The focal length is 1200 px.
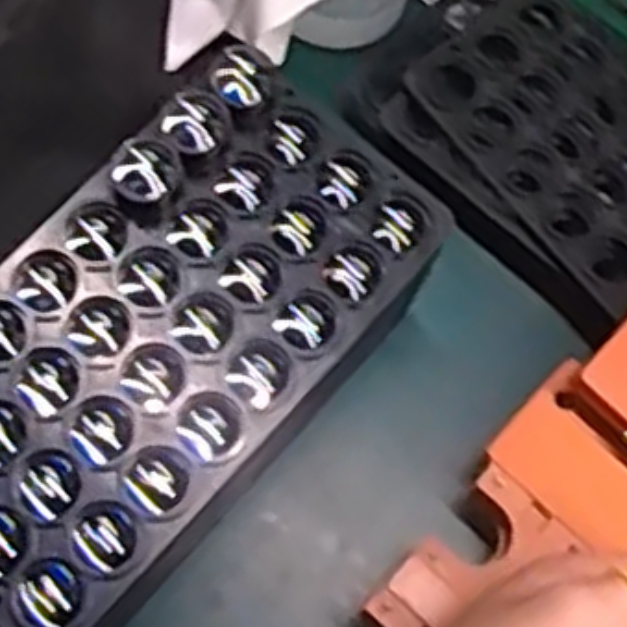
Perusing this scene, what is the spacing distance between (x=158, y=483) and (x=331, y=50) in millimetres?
227

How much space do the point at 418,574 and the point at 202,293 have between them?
0.13 metres

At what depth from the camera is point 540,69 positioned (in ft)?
1.61

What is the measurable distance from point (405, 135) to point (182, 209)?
127 millimetres

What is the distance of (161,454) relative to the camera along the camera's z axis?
14.55 inches

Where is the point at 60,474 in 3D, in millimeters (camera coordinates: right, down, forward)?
(-78, 50, 366)

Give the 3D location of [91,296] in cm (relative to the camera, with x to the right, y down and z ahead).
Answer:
(-7.2, -0.5, 38.3)

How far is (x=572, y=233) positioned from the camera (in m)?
0.48

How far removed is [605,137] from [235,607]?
0.23m

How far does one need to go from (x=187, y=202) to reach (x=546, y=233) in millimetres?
157

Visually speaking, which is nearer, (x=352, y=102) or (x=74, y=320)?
(x=74, y=320)

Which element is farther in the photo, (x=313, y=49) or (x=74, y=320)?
(x=313, y=49)

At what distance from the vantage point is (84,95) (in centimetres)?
49.4

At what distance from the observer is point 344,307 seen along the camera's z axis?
392mm

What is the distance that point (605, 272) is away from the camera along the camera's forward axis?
1.569 feet

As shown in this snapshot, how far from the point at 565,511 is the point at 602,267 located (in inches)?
3.98

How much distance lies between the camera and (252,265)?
0.39 meters

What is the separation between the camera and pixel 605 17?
0.51m

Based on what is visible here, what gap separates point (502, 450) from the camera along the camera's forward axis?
0.44 metres

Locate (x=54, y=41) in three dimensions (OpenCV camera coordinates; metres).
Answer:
(-0.106, -0.112, 0.488)
